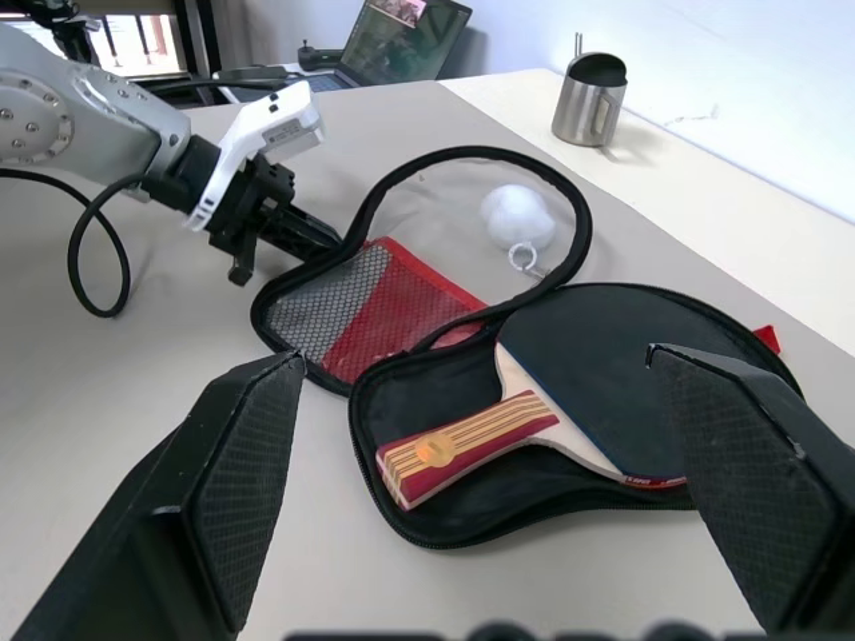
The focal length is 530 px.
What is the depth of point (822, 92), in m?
0.550
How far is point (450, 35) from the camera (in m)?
0.927
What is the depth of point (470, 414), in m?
0.282
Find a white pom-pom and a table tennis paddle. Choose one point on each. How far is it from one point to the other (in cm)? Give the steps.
White pom-pom: at (515, 212), depth ≈ 42.6 cm
Table tennis paddle: at (422, 464), depth ≈ 25.2 cm
Gap across the image ≈ 17.2 cm
Depth gap = 42.6 - 25.2 = 17.4 cm
Distance = √(gap across the image² + depth gap²) = √(17.2² + 17.4²) = 24.5 cm
